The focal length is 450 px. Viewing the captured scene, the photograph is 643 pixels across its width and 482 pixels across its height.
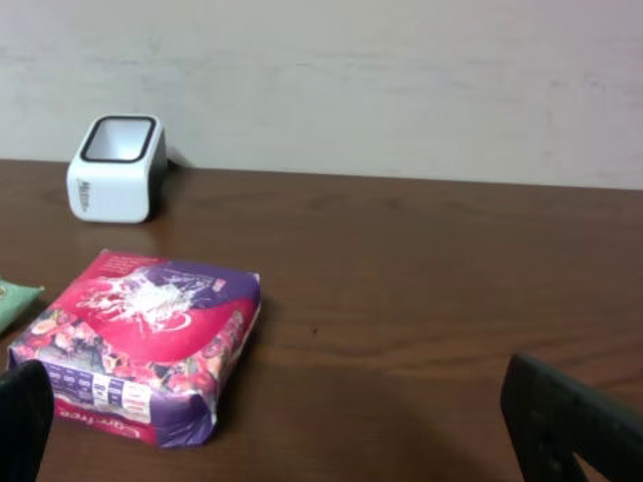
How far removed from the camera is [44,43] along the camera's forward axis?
0.51 m

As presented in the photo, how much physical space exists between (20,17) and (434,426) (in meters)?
0.61

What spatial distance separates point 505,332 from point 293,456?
0.640 feet

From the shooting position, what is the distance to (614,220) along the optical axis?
532 mm

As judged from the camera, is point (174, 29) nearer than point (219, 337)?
No

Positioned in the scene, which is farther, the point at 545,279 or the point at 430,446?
the point at 545,279

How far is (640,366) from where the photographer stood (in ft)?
1.12

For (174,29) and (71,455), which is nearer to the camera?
(71,455)

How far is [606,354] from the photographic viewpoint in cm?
35.0

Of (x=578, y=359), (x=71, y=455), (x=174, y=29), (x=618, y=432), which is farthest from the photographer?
(x=174, y=29)

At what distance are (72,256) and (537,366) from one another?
16.97 inches

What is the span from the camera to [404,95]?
545 mm

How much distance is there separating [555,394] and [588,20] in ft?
1.80

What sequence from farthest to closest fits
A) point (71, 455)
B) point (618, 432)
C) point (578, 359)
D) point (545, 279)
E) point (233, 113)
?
point (233, 113)
point (545, 279)
point (578, 359)
point (71, 455)
point (618, 432)

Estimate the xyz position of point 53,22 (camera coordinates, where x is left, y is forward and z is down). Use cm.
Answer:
(32.1, 49.9, -26.3)

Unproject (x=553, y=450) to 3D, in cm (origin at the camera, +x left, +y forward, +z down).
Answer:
(-4.2, 8.7, 3.8)

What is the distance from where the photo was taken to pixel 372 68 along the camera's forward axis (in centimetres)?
52.8

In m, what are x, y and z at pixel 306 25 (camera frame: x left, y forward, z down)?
(0.018, 0.504, -0.243)

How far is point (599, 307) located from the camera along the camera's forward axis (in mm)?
396

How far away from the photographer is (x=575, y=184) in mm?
603

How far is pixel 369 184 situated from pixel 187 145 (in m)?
0.24

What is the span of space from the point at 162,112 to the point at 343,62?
9.26 inches

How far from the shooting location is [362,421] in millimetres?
284
